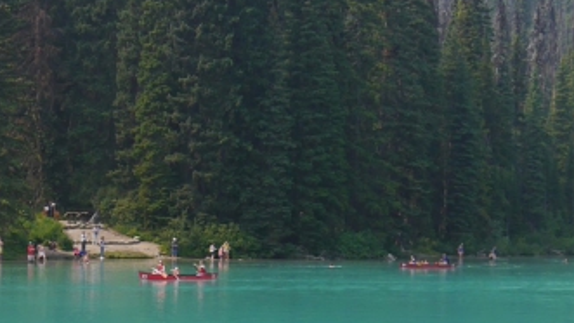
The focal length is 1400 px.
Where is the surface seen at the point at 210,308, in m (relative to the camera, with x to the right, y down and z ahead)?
(-3.04, 5.84, 55.95)

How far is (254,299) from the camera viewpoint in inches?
2354

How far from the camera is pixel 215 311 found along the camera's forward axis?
5441cm

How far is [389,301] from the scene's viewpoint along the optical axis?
6067cm

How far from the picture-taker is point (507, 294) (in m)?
66.8

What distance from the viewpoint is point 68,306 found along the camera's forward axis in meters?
54.2

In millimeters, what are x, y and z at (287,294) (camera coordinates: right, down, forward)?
(1, 5914, 62527)

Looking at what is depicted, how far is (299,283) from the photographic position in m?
69.3

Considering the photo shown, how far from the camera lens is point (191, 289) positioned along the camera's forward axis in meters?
65.8

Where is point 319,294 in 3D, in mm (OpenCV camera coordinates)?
(1483, 5964, 63034)

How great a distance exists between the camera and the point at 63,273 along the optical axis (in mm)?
72741

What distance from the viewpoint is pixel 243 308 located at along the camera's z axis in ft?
183
